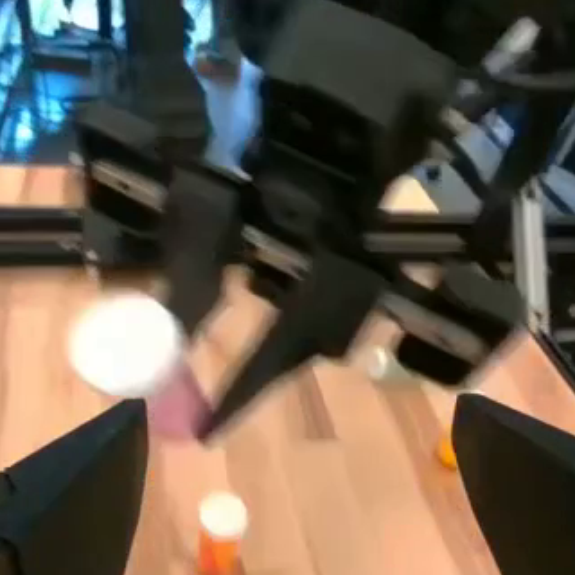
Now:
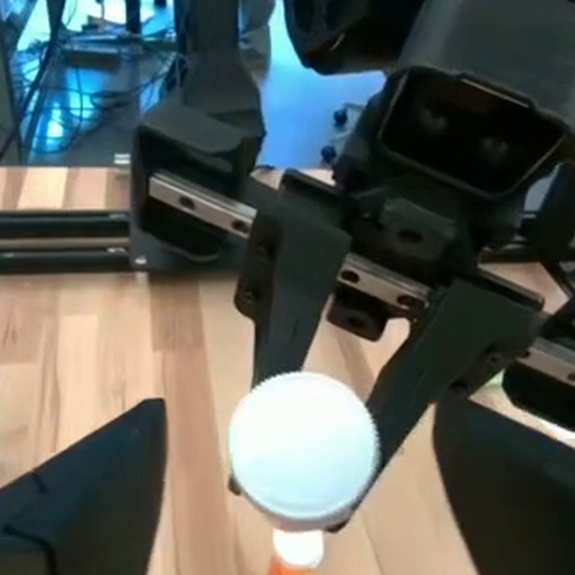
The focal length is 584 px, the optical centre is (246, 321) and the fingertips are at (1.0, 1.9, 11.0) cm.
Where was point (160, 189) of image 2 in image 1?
[101, 174]
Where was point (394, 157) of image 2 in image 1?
[279, 147]
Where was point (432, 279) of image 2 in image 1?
[313, 251]
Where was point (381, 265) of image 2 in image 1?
[278, 239]
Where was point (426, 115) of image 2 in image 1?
[296, 115]
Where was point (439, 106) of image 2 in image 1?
[302, 109]
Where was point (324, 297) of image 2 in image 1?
[219, 263]
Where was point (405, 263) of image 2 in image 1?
[291, 236]
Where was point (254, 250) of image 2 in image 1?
[163, 229]
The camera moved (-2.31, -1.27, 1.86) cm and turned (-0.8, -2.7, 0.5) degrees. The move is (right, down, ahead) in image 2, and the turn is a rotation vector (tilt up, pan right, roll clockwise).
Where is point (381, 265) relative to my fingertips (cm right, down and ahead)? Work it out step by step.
In image 1: (278, 239)
Lens distortion: small
Corrected for the turn = (278, 239) rotated by (0.8, 2.7, -0.5) degrees = (305, 230)
Parallax in x = 305 - 381 = -76 px
Pixels from centre = 305 - 246 = 59 px
Depth = (focal length * move right - pixels from centre * move ahead) / parallax = (584 * (-2.31) - 59 * 1.86) / (-76) = (-1349.04 - 109.74) / (-76) = -1458.78 / (-76) = 19.2 cm
Right of the camera = (x - centre x) * depth / focal length = (381 - 246) * 19.2 / 584 = 4.4 cm
Down from the camera = (y - centre y) * depth / focal length = (265 - 321) * 19.2 / 584 = -1.8 cm
From the fingertips = (right, down, depth) - fingertips = (4.4, -1.8, 19.2) - (1.0, 1.9, 11.0) = (3.4, -3.7, 8.2) cm
Between the fingers? no
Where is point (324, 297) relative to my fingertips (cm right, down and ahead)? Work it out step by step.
In image 1: (219, 263)
Lens distortion: small
Corrected for the turn = (219, 263) rotated by (0.8, 2.7, -0.5) degrees = (246, 255)
Parallax in x = 246 - 324 = -78 px
Pixels from centre = 246 - 246 = 0 px
Depth = (focal length * move right - pixels from centre * move ahead) / parallax = (584 * (-2.31) - 0 * 1.86) / (-78) = (-1349.04 - 0) / (-78) = -1349.04 / (-78) = 17.3 cm
Right of the camera = (x - centre x) * depth / focal length = (324 - 246) * 17.3 / 584 = 2.3 cm
Down from the camera = (y - centre y) * depth / focal length = (297 - 321) * 17.3 / 584 = -0.7 cm
From the fingertips = (right, down, depth) - fingertips = (2.3, -0.7, 17.3) - (1.0, 1.9, 11.0) = (1.3, -2.6, 6.3) cm
Between the fingers? no
